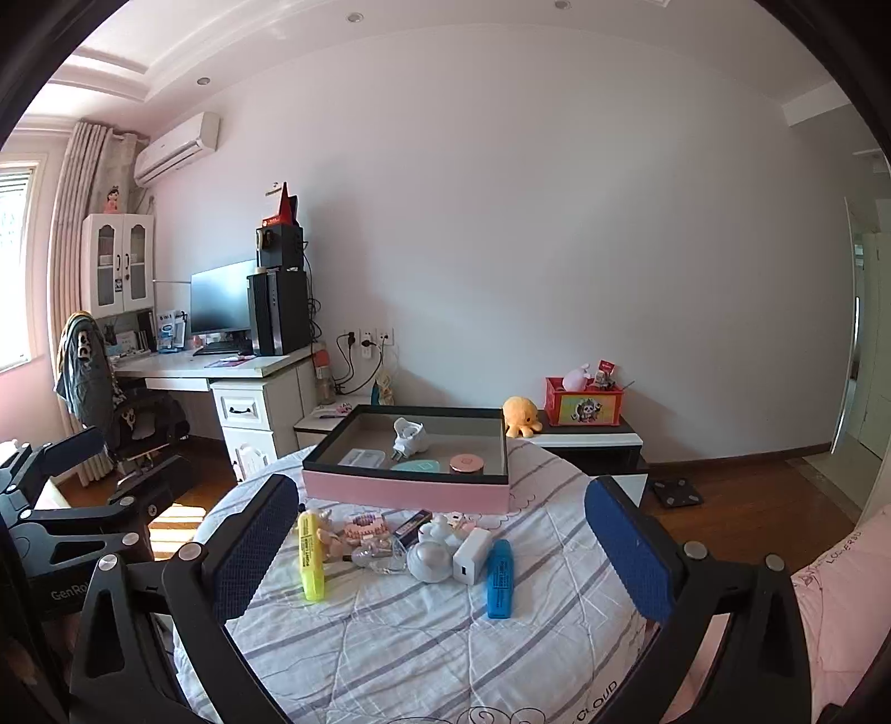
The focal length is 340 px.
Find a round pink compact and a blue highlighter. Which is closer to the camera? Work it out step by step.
Round pink compact: at (466, 463), depth ~ 43.6 cm
Blue highlighter: at (500, 571), depth ~ 29.7 cm
Comparison: 29.7 < 43.6
Answer: blue highlighter
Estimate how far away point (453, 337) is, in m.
1.570
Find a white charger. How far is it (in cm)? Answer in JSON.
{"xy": [472, 554], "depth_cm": 29.7}
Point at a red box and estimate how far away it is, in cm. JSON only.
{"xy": [583, 410], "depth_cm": 136.3}
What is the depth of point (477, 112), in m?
1.278
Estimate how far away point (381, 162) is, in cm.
140.1
